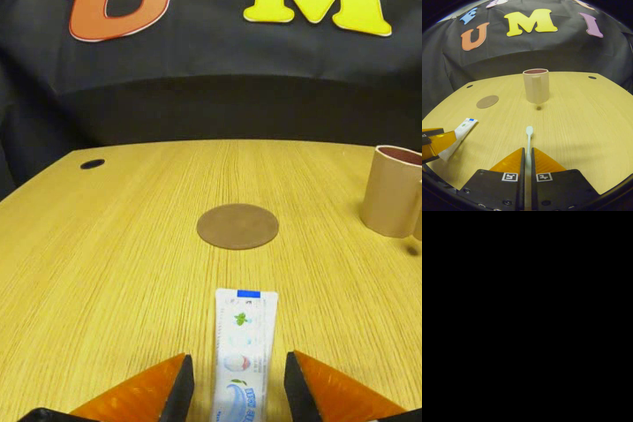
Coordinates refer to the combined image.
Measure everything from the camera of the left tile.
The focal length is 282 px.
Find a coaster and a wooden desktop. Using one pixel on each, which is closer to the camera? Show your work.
Coaster: at (237, 225), depth ≈ 30.3 cm
Wooden desktop: at (51, 274), depth ≈ 23.3 cm
Comparison: 23.3 < 30.3
Answer: wooden desktop
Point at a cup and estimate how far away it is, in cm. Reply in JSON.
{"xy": [400, 189], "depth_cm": 25.5}
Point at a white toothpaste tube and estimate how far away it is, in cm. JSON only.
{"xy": [241, 380], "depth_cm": 14.0}
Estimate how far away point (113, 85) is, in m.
0.471
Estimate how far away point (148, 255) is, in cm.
26.1
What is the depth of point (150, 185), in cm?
39.1
